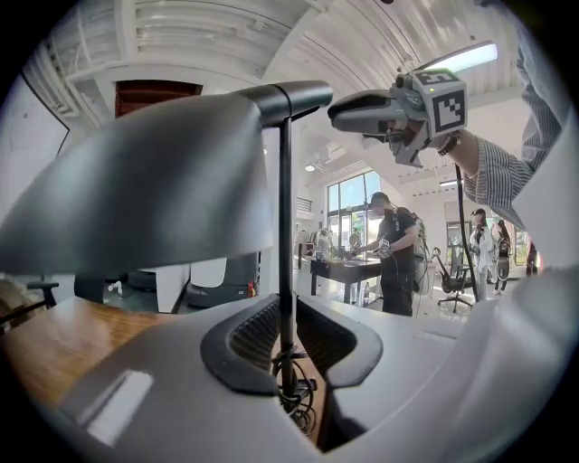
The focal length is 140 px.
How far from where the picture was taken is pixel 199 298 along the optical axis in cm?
109.0

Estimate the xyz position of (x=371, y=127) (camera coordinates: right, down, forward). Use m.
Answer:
(0.102, -0.126, 0.130)

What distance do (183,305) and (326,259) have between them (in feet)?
5.090

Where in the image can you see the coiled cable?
[295, 407]

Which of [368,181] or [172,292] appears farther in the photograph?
[368,181]

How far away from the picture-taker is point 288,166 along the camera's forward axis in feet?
0.393

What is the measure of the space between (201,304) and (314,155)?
21.529 feet

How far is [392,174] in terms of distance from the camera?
274.5 centimetres

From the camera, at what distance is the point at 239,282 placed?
1256mm

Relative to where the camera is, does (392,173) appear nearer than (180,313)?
No

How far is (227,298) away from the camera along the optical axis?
1.189 metres

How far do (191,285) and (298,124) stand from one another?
6.548 ft

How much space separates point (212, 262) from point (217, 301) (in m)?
0.388

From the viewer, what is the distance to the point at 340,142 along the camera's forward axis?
184.9 cm

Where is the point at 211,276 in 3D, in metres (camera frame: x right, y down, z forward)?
(-0.732, 0.452, 1.162)

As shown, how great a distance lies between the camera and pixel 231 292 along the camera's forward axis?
1210mm

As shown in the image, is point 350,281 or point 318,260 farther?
point 318,260

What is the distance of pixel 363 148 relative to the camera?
1957 millimetres
